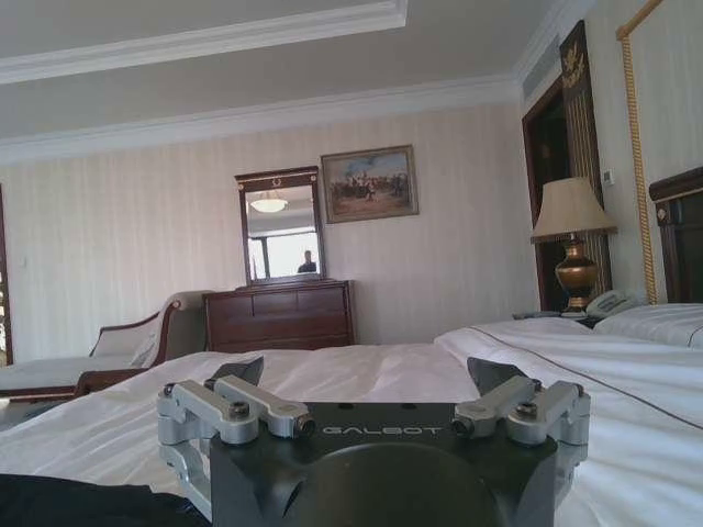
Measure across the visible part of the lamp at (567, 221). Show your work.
True span ≈ 57.0 cm
Opposite edges: (550, 183), (595, 280)
Span in pixels = sqrt((595 - 550)^2 + (280 - 183)^2) = 107 px
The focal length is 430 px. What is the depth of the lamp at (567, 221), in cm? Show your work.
Distance = focal length * true span / span in pixels = 430 * 57.0 / 107 = 229.1 cm
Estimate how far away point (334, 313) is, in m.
3.224
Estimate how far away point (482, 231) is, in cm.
360.5
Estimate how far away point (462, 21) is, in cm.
275.5
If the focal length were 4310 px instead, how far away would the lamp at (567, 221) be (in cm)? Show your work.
Distance = focal length * true span / span in pixels = 4310 * 57.0 / 107 = 2296.0 cm
